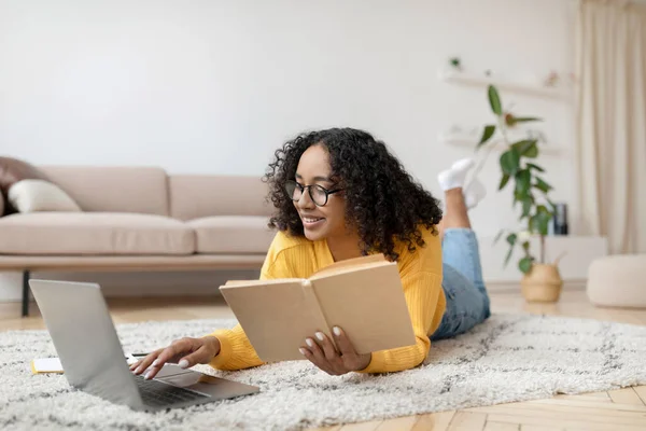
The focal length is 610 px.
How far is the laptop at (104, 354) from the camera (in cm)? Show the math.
Opposite edges: (31, 280), (218, 400)
Actual size ~ 36.6 cm
Size in the image = sqrt((218 - 31)**2 + (400 - 280)**2) = 222 px
Depth = focal length * actual size / size in the image = 610 * 36.6 / 222 = 100.6 cm
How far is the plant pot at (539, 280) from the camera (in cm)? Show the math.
Opposite edges: (521, 282), (562, 282)
Actual size ~ 23.3 cm
Size in the image = 562 - 521 = 41 px
Depth = focal length * actual size / size in the image = 610 * 23.3 / 41 = 346.7 cm
